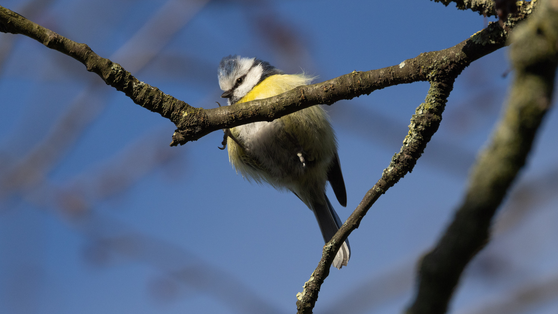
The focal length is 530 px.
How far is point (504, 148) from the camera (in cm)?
10.1
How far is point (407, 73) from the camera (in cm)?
15.0
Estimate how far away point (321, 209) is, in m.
0.267
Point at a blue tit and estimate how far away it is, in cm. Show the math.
Pixel: (285, 142)
Edge pixels: (231, 57), (348, 256)
Apparent size = √((348 − 231)² + (256 − 57)²) = 231 px
Real size ≈ 10.5 cm
Distance = focal length × real size / apparent size = 530 × 10.5 / 231 = 24.1 cm
